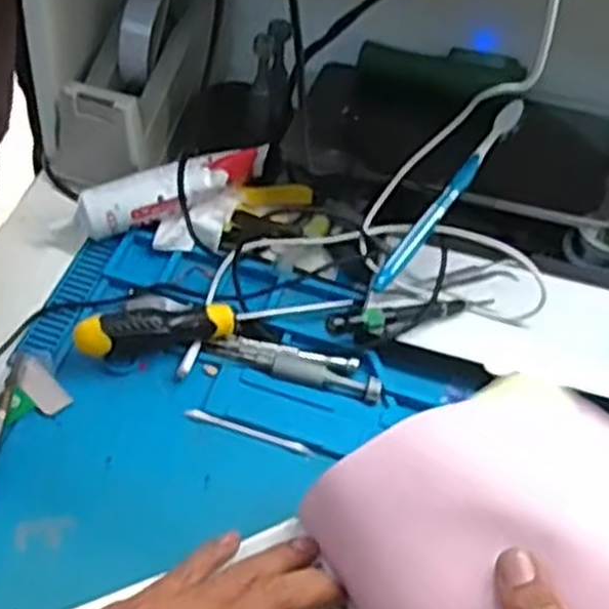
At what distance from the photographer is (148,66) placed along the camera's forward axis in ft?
2.090

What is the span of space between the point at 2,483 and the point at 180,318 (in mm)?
153

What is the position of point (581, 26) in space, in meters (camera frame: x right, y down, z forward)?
(0.217, -0.219, 0.687)

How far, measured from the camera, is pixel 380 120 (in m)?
0.722

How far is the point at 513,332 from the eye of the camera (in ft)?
1.912

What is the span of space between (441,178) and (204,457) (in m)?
0.258

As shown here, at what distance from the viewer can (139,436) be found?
505 millimetres

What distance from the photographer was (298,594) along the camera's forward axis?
40.1 cm

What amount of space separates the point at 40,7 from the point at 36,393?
0.270 meters

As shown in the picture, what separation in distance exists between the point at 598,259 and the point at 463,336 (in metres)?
0.153

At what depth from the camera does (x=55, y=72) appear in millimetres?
606

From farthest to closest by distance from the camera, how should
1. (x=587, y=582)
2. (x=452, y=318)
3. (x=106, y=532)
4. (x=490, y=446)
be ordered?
(x=452, y=318), (x=106, y=532), (x=490, y=446), (x=587, y=582)

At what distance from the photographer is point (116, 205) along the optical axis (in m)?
0.581

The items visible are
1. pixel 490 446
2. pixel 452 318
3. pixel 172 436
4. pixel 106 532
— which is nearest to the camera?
pixel 490 446

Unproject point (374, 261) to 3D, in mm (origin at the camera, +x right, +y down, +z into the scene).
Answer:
(48, -29, 590)

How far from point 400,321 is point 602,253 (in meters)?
0.197

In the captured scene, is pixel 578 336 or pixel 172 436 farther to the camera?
pixel 578 336

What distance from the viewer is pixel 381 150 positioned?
28.43 inches

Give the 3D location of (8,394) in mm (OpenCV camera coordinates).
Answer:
(-190, 58, 501)

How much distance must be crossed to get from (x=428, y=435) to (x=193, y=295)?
0.759 ft

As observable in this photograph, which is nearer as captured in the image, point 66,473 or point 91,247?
point 66,473

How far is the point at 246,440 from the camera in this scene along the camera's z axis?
0.509 m
